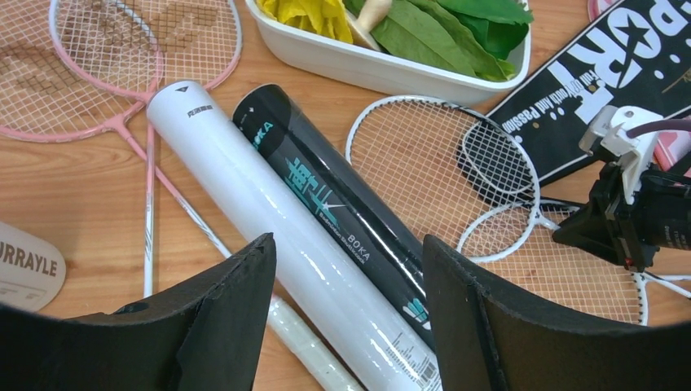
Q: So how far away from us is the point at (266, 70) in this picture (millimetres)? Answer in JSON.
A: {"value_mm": 446}
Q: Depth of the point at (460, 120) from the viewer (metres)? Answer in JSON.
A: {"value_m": 0.478}
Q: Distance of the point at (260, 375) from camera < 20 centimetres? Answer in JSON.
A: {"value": false}
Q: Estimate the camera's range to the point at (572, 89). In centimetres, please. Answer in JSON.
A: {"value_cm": 53.2}
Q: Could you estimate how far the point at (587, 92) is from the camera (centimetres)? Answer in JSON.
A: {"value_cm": 53.4}
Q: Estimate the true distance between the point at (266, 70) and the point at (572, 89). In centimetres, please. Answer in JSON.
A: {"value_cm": 45.2}
